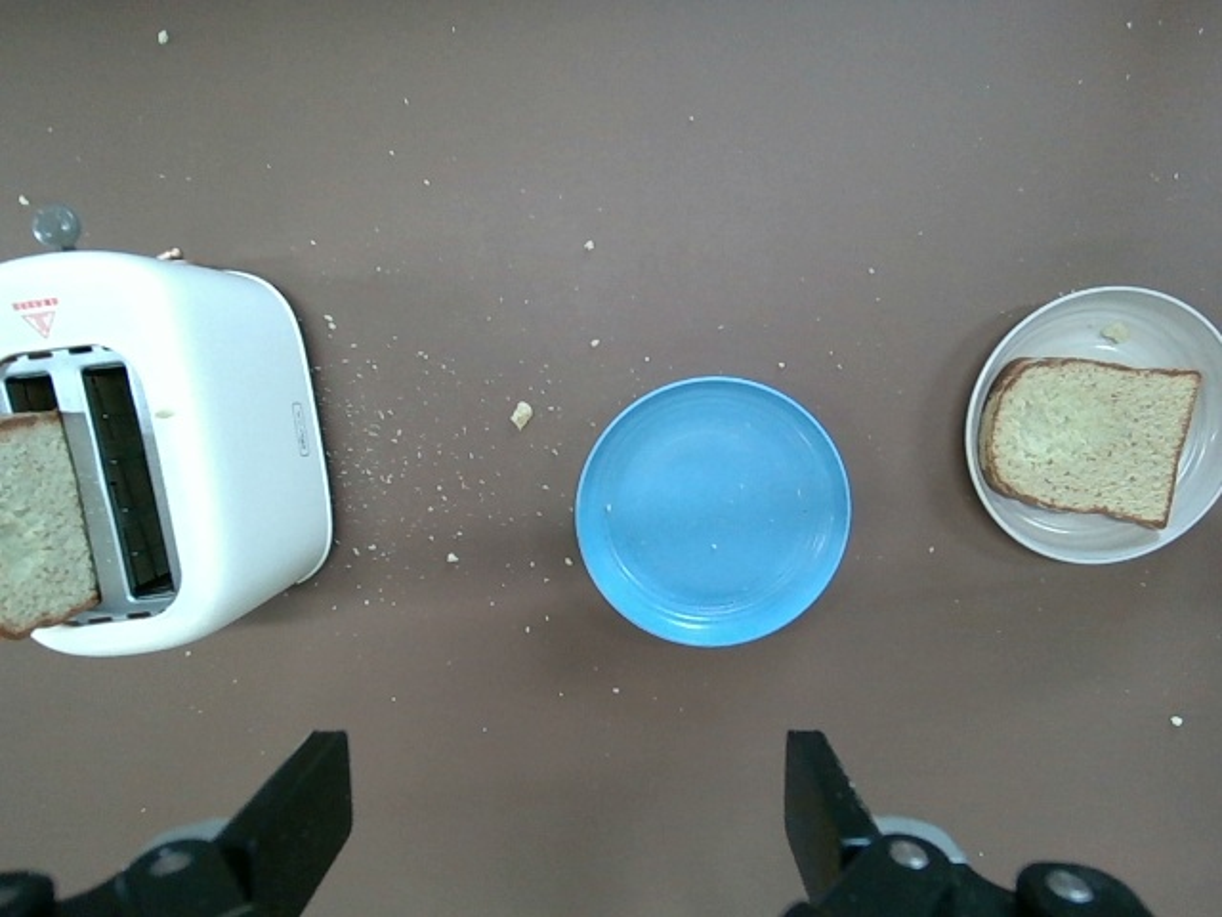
How far into the scene is the blue plate, counting from the camera? Measure in inches. 21.6
With the gripper opened to 3.8 inches, will the blue plate fit between the fingers? (yes/no) No
How far from the blue plate located at (715, 511) is the toaster located at (172, 367)? Measure in inches. 14.1
The toaster is how far from the camera? Measure in inches. 15.2
